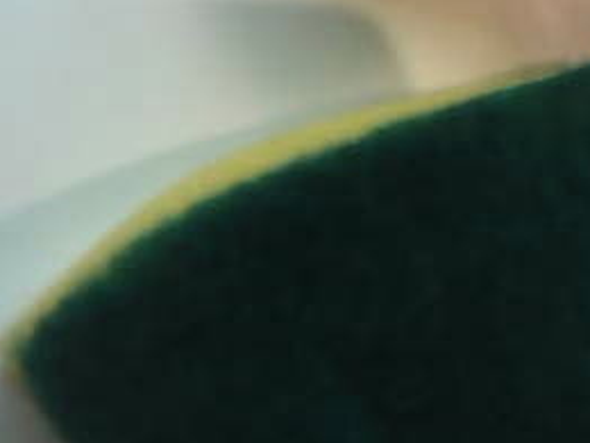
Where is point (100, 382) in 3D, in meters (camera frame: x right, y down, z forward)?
(-0.016, 0.013, 0.093)

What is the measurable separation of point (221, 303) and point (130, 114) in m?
0.024

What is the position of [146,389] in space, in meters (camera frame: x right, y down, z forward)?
(-0.012, 0.014, 0.093)

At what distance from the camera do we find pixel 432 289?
94 mm

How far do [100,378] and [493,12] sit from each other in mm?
65

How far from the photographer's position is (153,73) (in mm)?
106

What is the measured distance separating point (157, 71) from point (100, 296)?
2.6 centimetres

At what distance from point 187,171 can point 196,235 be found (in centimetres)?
1.7

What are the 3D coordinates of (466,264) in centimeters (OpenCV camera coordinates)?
(1.6, 0.4, 9.4)

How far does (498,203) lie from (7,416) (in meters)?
0.047

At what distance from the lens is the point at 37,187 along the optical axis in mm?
101

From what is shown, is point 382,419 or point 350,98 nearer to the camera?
point 382,419

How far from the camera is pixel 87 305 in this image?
0.093m

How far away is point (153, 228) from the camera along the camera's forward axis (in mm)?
95

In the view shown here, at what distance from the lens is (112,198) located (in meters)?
0.104

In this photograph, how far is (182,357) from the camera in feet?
0.304

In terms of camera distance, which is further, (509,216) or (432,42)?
(432,42)

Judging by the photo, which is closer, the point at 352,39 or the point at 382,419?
the point at 382,419

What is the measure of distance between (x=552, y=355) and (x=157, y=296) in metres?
0.036

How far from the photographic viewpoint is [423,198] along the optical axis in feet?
0.308

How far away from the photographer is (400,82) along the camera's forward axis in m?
0.119
